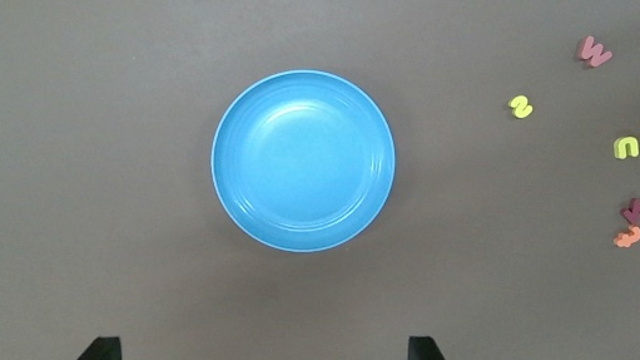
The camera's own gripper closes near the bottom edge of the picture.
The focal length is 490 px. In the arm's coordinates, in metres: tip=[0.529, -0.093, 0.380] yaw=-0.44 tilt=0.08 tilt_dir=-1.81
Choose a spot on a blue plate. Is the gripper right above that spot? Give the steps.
Blue plate: at (304, 161)
Going straight down, the gripper lands at: (282, 163)
Gap right in the picture ≈ 0.025 m
Gap up in the picture ≈ 0.002 m
Picture right, in the arm's axes = (cos(yaw), sin(yaw)) = (cos(-0.44), sin(-0.44)) = (0.905, -0.426)
Picture up, in the arm's axes = (-sin(yaw), cos(yaw)) = (0.426, 0.905)
Move = gap right × picture right + gap up × picture up = 0.025 × (0.905, -0.426) + 0.002 × (0.426, 0.905) = (0.023, -0.009) m
Goal = tip + move = (0.529, -0.093) + (0.023, -0.009) = (0.552, -0.102) m
Length of the move = √(0.023² + (-0.009)²) = 0.025 m
Lined up (within 0.02 m)? 0.025 ≥ 0.02, so no
